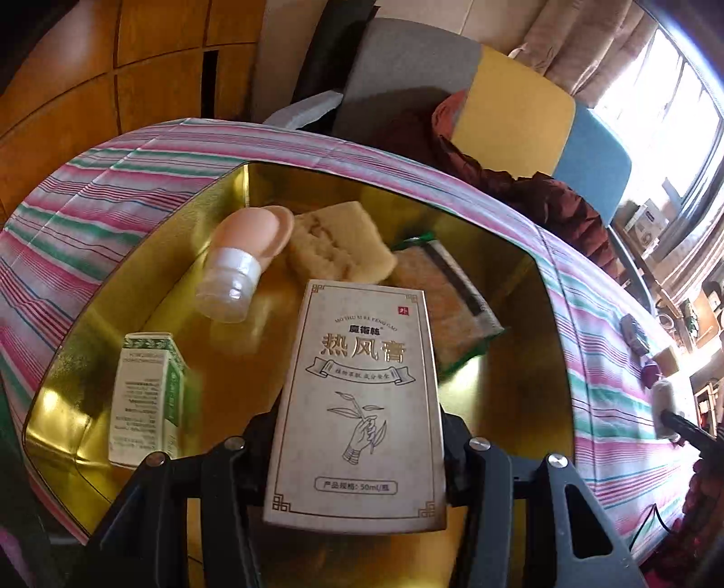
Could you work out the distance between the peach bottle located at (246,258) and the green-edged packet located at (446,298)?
13.0cm
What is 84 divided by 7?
84 divided by 7 is 12.
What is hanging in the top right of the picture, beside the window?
It is a brownish curtain.
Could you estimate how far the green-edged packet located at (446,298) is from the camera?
17.9cm
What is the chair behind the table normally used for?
Sitting on
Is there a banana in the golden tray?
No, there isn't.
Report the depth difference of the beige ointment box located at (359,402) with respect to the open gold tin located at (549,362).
-6.7cm
